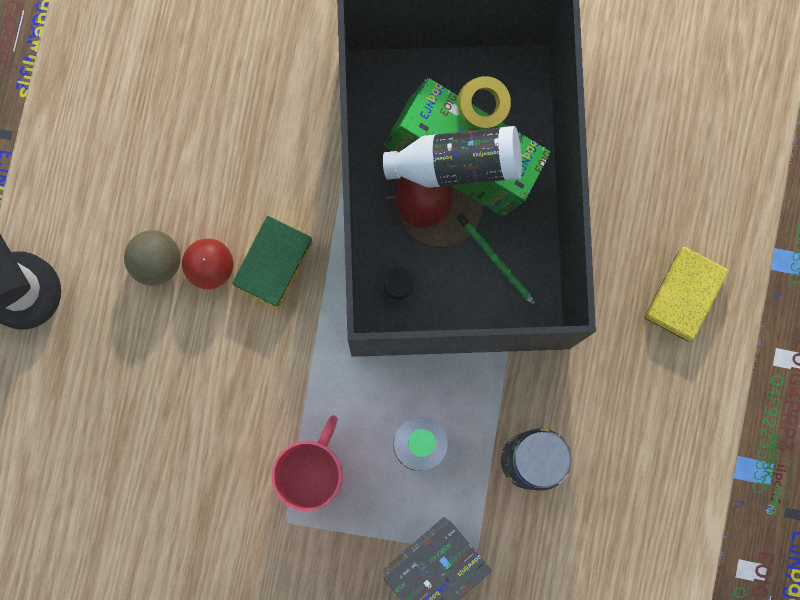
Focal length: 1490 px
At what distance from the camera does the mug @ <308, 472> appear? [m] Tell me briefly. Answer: The depth is 1.76 m.
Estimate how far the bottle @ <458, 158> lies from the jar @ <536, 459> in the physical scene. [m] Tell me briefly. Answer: The distance is about 0.34 m.
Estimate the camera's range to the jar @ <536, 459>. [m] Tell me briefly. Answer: Roughly 1.62 m from the viewpoint.
